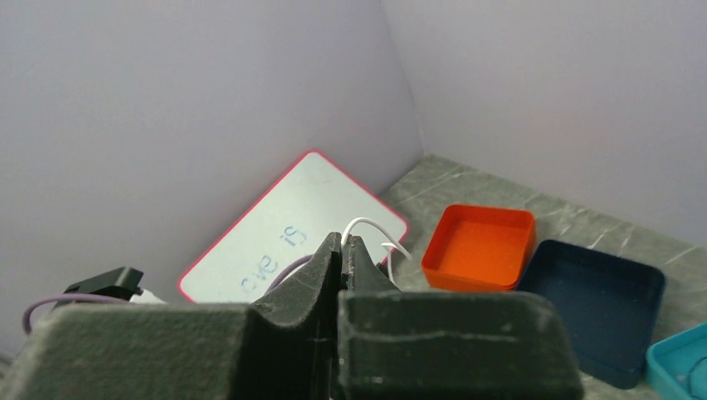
Could you check which is nearer to the camera, the spot at column 168, row 66 or the spot at column 679, row 17? Answer in a sentence.
It's the spot at column 679, row 17.

Give me the range from the camera to the spot at column 403, row 165. Tell me briefly.
About 1063 mm.

Distance of the spot at column 509, row 252 from camera < 300 mm? (yes/no)
No

